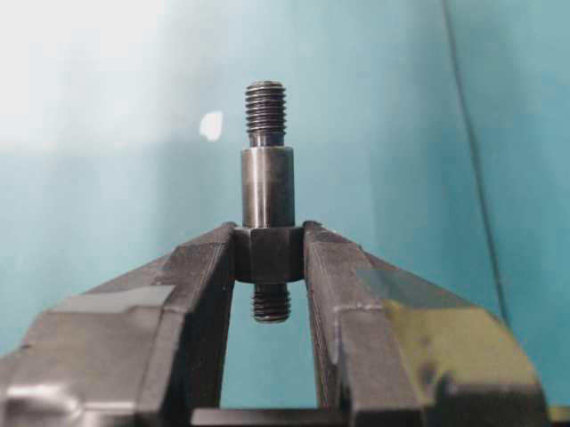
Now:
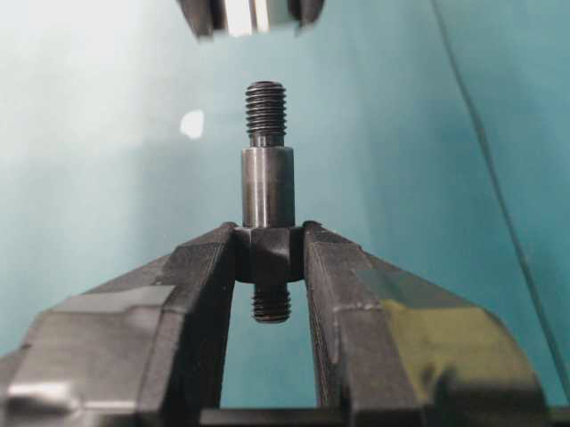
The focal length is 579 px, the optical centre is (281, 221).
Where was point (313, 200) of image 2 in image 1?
[319, 208]
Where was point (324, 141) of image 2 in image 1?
[332, 151]
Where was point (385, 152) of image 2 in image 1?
[387, 165]
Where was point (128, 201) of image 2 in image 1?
[150, 198]
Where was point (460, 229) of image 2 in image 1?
[448, 244]
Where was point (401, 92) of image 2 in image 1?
[406, 107]
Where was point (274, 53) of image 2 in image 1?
[290, 58]
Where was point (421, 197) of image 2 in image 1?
[416, 211]
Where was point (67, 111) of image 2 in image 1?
[92, 104]
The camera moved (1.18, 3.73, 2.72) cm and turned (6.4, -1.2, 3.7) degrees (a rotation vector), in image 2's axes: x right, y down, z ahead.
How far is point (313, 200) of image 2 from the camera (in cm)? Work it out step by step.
Match in image 1: (319, 208)
Lens distortion: small
With the camera's turn undone = (319, 208) rotated by (-6.4, 1.2, -3.7) degrees = (333, 270)
Parallax in y = 270 - 200 = 70 px
Pixels from centre = 270 - 221 = 49 px
Depth = (focal length * move down - pixels from centre * move ahead) / parallax = (579 * 3.73 - 49 * 2.72) / 70 = (2159.67 - 133.28) / 70 = 2026.39 / 70 = 28.9 cm
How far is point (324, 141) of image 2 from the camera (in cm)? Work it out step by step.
Match in image 1: (332, 151)
Lens distortion: small
With the camera's turn undone = (332, 151) rotated by (-6.4, 1.2, -3.7) degrees = (341, 212)
Parallax in y = 212 - 141 = 71 px
Pixels from centre = 212 - 221 = -9 px
Depth = (focal length * move down - pixels from centre * move ahead) / parallax = (579 * 3.73 - (-9) * 2.72) / 71 = (2159.67 - (-24.48)) / 71 = 2184.15 / 71 = 30.8 cm
